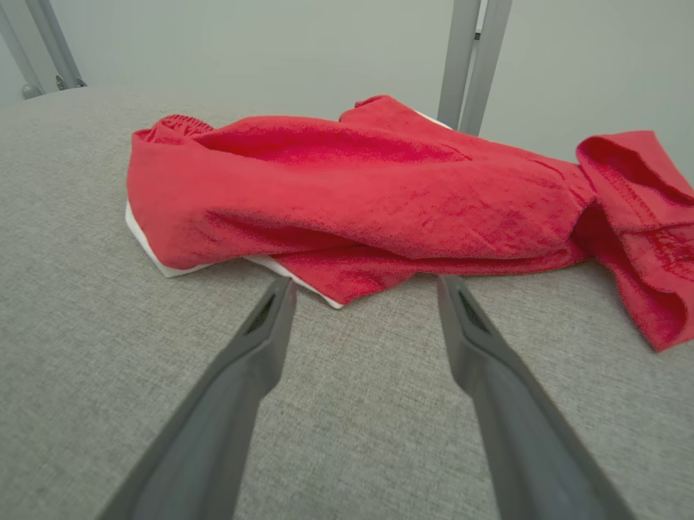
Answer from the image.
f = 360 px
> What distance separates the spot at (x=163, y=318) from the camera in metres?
0.169 m
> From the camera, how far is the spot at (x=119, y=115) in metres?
0.369 m
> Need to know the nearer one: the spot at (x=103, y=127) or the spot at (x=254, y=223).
the spot at (x=254, y=223)
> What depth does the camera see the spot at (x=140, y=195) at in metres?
0.192 m
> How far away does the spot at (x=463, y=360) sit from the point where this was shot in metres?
0.083 m
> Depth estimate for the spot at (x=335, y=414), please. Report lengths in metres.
0.136 m
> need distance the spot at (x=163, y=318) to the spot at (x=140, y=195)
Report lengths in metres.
0.071 m
